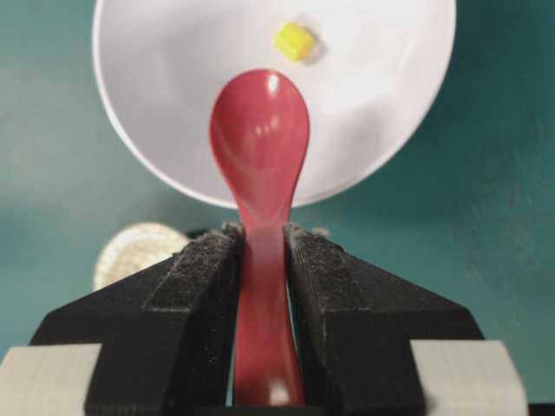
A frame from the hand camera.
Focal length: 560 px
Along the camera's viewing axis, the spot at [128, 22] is 259 mm out.
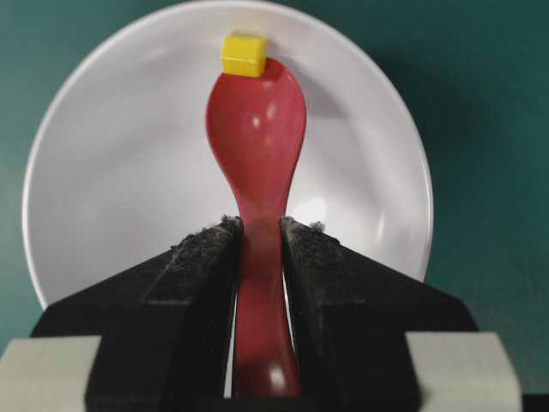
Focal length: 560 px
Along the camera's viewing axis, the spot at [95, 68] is 220 mm out.
